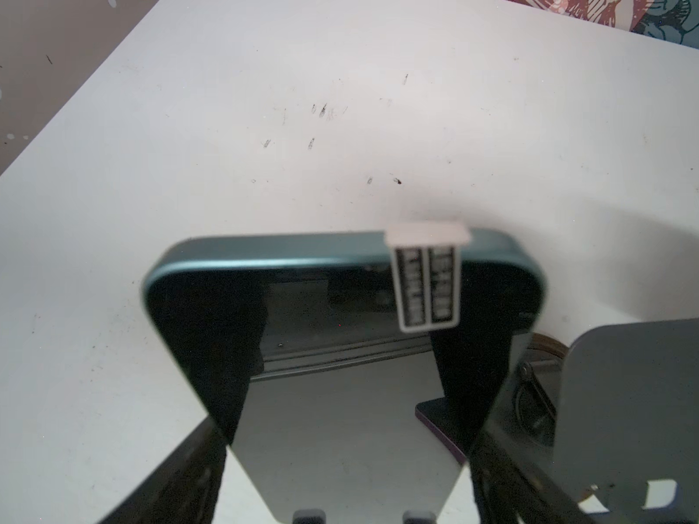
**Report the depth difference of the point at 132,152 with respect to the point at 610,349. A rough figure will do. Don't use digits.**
fourteen centimetres

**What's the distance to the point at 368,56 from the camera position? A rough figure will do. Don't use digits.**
thirty centimetres

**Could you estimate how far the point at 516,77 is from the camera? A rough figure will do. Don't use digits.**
twenty-nine centimetres

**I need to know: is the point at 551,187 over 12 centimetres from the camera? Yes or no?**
yes

